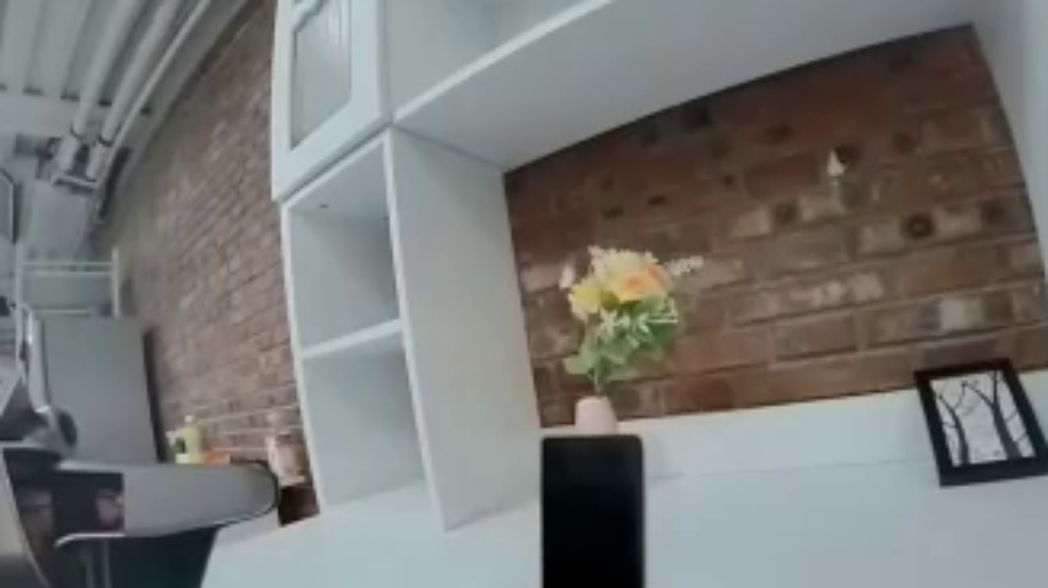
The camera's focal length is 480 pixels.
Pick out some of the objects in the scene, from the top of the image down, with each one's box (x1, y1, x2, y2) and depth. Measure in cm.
- white shelf cabinet: [281, 131, 540, 527]; 53.7 cm
- yellow flower bouquet: [562, 246, 703, 393]; 50.6 cm
- pink vase: [575, 396, 620, 435]; 57.5 cm

